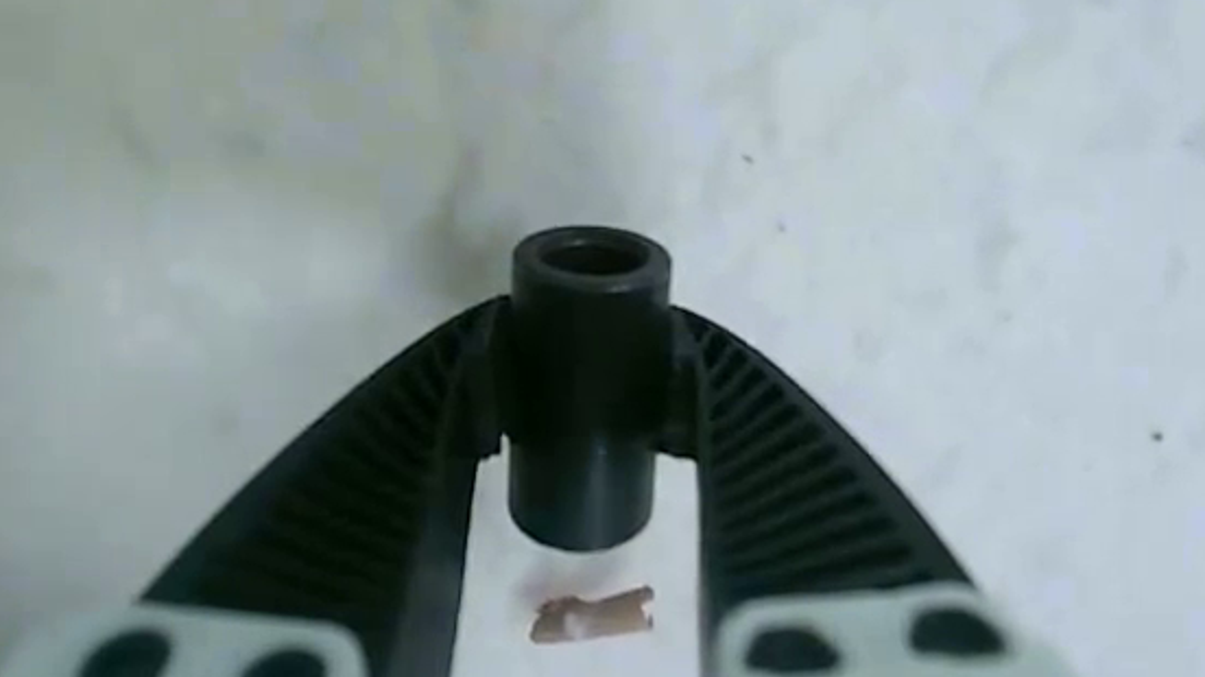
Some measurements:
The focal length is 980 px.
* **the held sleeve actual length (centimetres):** 4.1
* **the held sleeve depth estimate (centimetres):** 11.6
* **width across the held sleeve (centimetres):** 1.9
